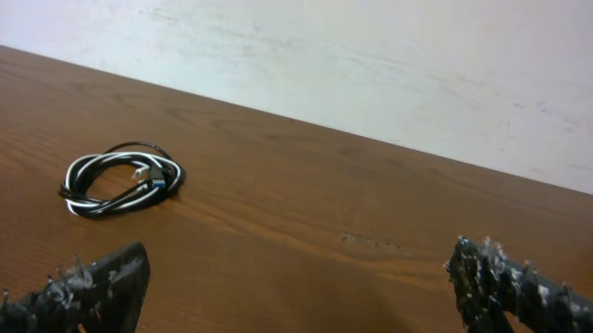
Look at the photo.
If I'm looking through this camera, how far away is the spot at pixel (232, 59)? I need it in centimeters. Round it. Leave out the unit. 60
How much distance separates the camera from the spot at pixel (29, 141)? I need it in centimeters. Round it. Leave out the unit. 40
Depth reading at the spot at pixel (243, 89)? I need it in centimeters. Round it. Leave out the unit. 62
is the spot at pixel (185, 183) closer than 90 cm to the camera yep
